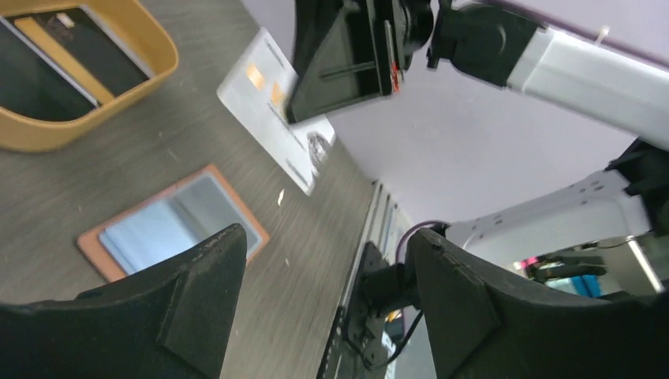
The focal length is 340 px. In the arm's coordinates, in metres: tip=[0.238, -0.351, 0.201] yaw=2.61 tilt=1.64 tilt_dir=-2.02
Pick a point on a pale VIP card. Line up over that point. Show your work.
Pale VIP card: pixel (254, 90)
Spot straight below the gripper: (126, 345)
Gap right in the picture ≈ -0.049 m (measured parallel to the ground, though from here the point appears right of the landing spot)
Gap up in the picture ≈ 0.071 m
Picture right, in the arm's axes = (cos(yaw), sin(yaw)) = (cos(2.61), sin(2.61)) = (-0.862, 0.507)
Picture up, in the arm's axes = (-sin(yaw), cos(yaw)) = (-0.507, -0.862)
Move = gap right · picture right + gap up · picture up = -0.049 · (-0.862, 0.507) + 0.071 · (-0.507, -0.862) = (0.006, -0.086) m
Target = tip + move = (0.238, -0.351) + (0.006, -0.086) = (0.244, -0.437) m
Length of the move = √(0.006² + (-0.086)²) = 0.086 m
Lined up already (within 0.02 m)? 0.086 ≥ 0.02, so no
